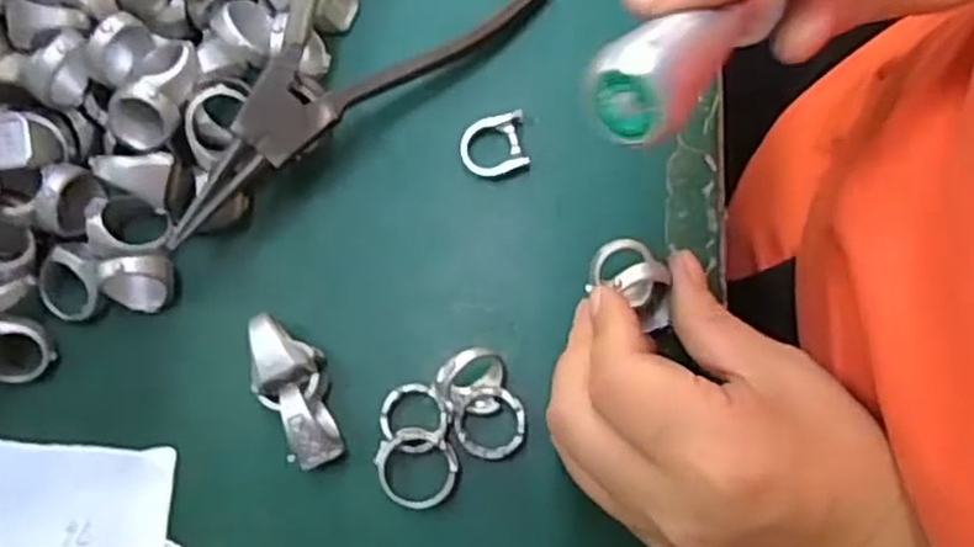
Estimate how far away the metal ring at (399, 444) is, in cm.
27.3
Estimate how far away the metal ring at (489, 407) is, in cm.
27.7
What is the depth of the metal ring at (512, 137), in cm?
30.4
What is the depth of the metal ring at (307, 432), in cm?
27.4
